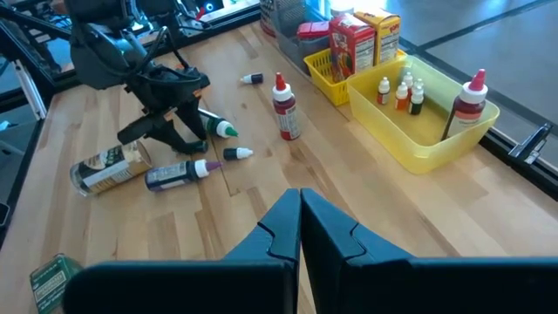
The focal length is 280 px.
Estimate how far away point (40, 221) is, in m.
0.458
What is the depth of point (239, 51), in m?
0.725
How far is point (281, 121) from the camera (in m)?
0.450
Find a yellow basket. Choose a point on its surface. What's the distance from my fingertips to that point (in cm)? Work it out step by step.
Where the fingertips would meet: at (304, 203), depth ≈ 10.9 cm
Yellow basket: at (405, 139), depth ≈ 35.9 cm
Forward = object depth − fingertip depth = 35.9 − 10.9 = 25.0 cm
Right of the fingertips ≈ 15.4 cm
Down from the fingertips ≈ -3.8 cm
Distance = √(forward² + right² + down²) = √(25.0² + 15.4² + (-3.8)²) = 29.6 cm
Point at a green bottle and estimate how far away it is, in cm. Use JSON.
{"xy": [218, 126], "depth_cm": 49.1}
